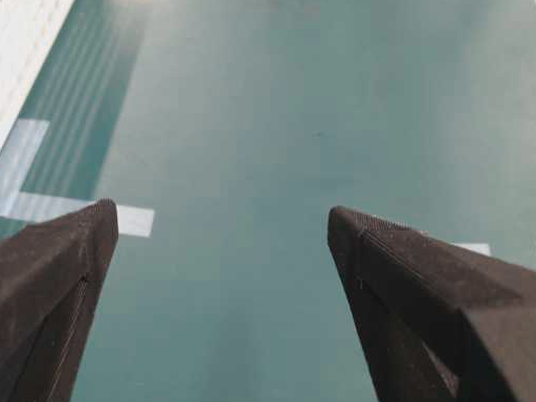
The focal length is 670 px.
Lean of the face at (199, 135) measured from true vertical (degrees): 90
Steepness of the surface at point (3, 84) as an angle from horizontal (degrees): 86
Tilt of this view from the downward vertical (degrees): 44
